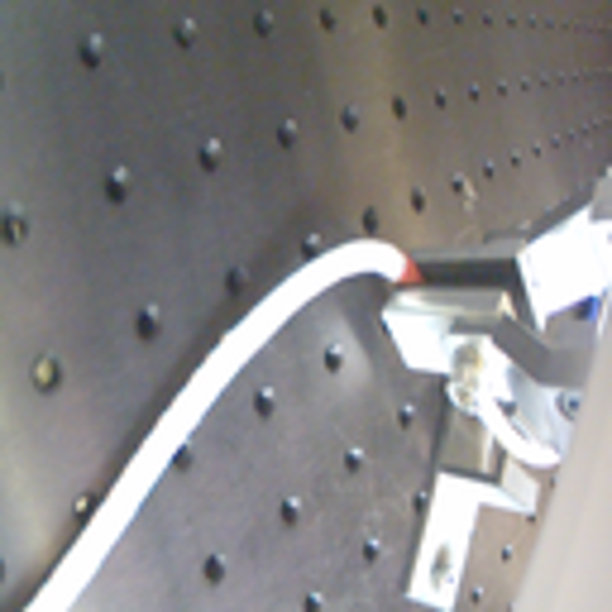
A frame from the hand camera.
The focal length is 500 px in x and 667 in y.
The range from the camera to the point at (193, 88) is 11.8 cm.
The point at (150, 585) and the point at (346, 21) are 13.3 cm apart.
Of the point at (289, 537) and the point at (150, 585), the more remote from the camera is the point at (289, 537).
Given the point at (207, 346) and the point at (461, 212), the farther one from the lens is the point at (461, 212).
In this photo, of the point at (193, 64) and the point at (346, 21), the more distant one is the point at (346, 21).
